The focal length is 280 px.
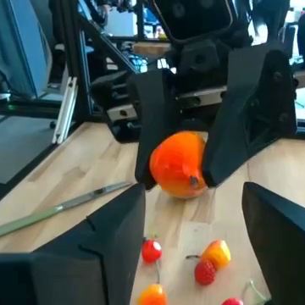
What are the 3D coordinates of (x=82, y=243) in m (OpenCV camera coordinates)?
(-0.016, 0.021, 0.064)

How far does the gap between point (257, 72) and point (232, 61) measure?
1.6 centimetres

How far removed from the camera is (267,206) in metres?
0.081

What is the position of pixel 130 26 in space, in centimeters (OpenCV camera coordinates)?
(-16.0, -95.9, 209.7)

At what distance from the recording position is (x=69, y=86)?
61.6 centimetres

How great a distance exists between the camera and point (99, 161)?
0.518 m

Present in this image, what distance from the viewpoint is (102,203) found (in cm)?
41.5

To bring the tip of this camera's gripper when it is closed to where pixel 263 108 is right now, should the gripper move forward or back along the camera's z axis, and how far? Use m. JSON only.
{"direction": "forward", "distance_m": 0.043}

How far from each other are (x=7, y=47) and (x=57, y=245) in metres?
3.342

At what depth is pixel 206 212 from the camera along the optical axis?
390mm

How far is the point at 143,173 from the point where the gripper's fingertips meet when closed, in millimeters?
31

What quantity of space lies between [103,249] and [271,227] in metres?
0.050

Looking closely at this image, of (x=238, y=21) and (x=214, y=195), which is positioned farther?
(x=214, y=195)

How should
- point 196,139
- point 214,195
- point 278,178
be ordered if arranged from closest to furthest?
point 196,139 < point 214,195 < point 278,178

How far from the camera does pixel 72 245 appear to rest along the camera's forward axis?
0.064 m

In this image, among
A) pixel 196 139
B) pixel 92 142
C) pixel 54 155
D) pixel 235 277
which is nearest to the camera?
pixel 196 139

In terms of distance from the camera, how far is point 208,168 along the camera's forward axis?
0.109 meters

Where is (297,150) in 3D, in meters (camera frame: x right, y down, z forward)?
(0.291, -0.004, 0.532)

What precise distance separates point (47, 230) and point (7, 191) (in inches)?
4.79

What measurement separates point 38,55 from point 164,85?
3493 millimetres

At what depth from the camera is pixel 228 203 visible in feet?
1.327

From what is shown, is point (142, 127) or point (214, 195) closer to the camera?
point (142, 127)

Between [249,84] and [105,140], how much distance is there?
1.556 ft

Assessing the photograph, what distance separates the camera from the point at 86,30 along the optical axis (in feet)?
1.853

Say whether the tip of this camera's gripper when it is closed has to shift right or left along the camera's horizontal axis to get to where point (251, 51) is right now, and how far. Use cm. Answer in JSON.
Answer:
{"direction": "right", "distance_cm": 3.2}

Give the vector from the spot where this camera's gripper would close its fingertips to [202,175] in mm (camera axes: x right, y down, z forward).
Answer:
(2, -8, 3)

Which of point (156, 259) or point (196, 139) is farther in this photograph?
point (156, 259)
